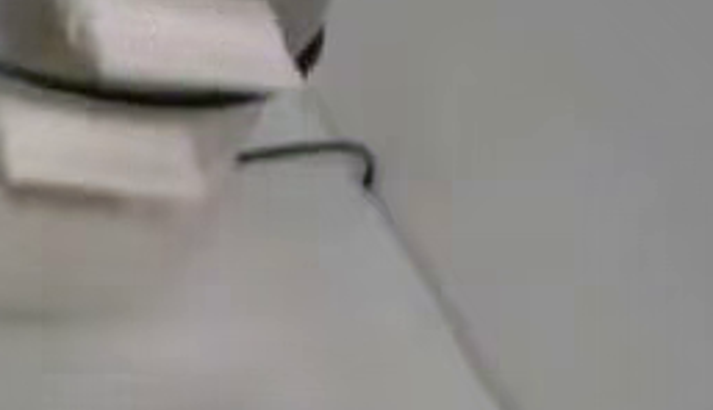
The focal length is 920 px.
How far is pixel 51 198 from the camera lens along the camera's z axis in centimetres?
37.8

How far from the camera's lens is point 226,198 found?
0.536 m

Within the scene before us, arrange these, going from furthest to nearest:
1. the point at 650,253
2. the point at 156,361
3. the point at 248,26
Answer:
the point at 650,253, the point at 156,361, the point at 248,26

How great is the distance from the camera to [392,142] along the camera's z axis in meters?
0.686

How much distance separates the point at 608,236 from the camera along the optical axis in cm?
54.0

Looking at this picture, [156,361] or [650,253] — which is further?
[650,253]

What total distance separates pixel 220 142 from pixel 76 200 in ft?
0.224

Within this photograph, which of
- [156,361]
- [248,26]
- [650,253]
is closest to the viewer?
[248,26]

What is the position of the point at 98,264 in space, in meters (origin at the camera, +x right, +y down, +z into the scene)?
(-0.122, 0.028, 0.420)

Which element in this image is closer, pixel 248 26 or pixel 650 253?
pixel 248 26

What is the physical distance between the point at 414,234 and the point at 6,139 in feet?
1.007

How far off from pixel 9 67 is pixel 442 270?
31.7 cm

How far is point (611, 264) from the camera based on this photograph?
21.20 inches

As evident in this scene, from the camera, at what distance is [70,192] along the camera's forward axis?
14.62 inches

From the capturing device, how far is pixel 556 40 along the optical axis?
0.568m

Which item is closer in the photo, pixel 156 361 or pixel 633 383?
pixel 156 361

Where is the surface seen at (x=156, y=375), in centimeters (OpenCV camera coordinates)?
(-9.5, 8.0, 42.3)

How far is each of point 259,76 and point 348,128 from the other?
1.271 ft

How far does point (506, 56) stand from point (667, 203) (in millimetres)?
145

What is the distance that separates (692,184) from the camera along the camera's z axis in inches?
19.61

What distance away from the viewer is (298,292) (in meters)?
0.507

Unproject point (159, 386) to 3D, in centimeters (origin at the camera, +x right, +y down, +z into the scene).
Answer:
(-9.3, 8.5, 42.0)

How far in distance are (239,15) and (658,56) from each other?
0.860 ft
